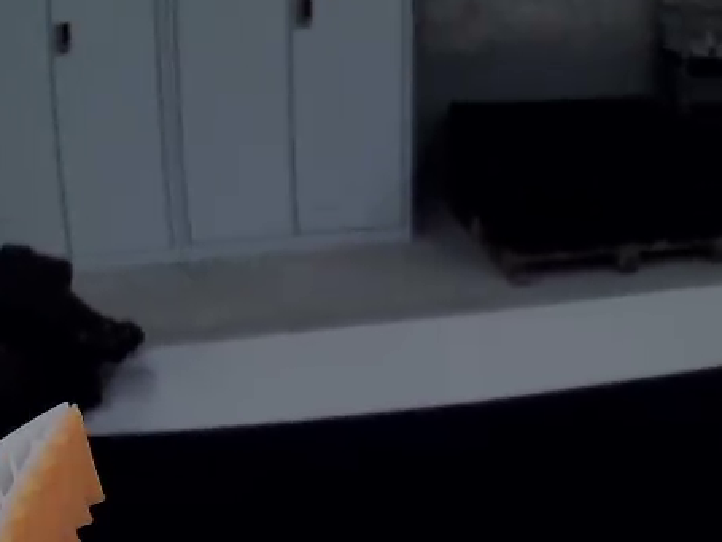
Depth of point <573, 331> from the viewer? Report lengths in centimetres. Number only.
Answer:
117.3
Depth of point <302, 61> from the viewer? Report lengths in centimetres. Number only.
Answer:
349.6
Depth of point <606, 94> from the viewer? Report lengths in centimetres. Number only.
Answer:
432.1
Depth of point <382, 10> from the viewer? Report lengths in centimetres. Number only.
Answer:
345.8
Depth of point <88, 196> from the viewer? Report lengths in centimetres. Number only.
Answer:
357.3
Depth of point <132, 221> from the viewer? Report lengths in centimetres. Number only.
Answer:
364.6
